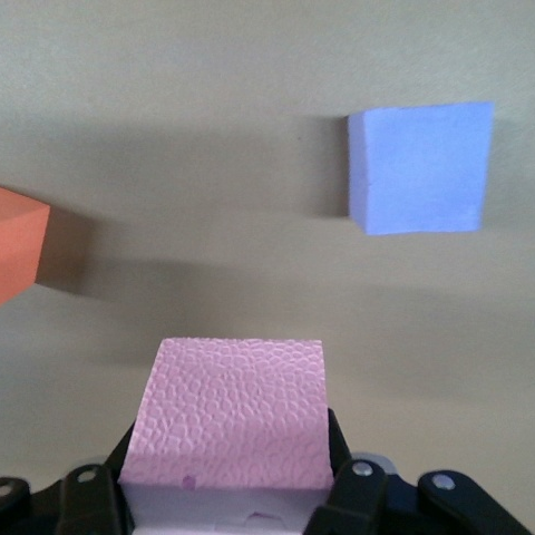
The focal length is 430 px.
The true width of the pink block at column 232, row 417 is fifty-six millimetres.
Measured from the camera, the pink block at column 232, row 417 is one hundred twenty-seven millimetres away.
